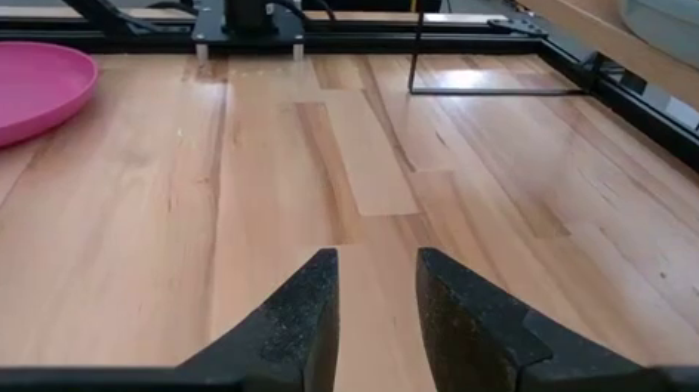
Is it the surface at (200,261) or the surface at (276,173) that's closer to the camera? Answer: the surface at (200,261)
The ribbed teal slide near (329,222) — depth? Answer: no ribbed teal slide in this image
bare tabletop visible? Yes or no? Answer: yes
